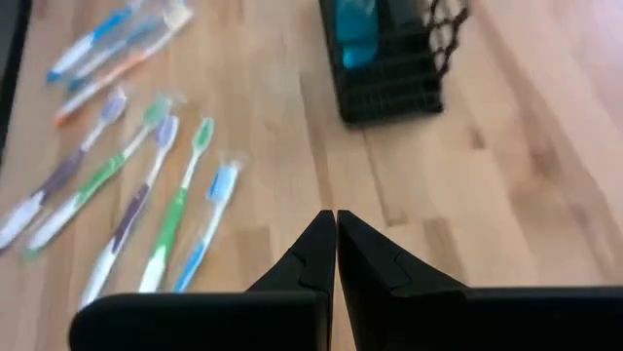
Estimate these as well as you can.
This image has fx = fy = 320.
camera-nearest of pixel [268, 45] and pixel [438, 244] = pixel [438, 244]
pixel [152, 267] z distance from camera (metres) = 0.256
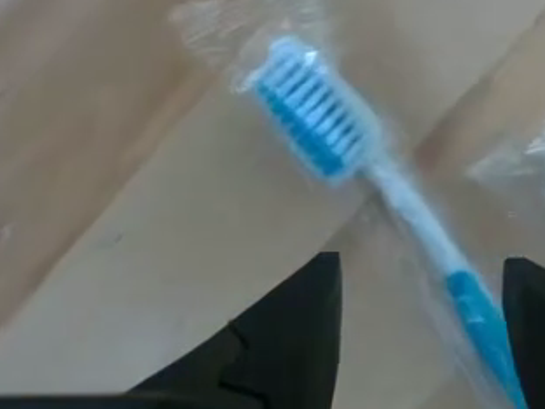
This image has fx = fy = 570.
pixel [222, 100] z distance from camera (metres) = 0.190
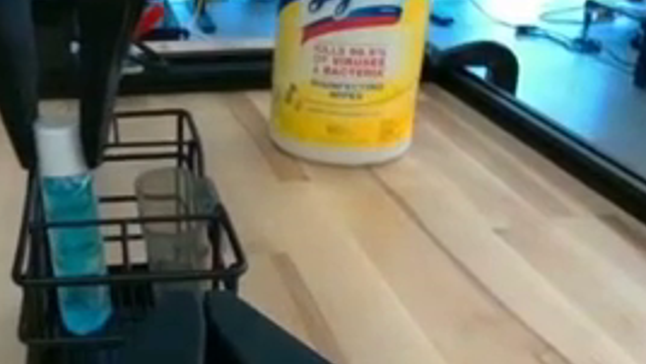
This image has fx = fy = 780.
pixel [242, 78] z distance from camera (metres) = 0.743
